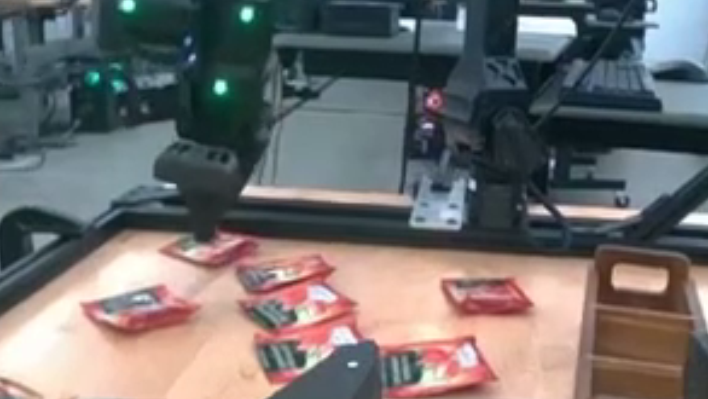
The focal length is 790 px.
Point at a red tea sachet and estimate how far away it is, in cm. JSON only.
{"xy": [148, 308], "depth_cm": 58.5}
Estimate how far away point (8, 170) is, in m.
3.919
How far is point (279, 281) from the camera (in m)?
0.653
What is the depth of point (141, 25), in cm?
55.8
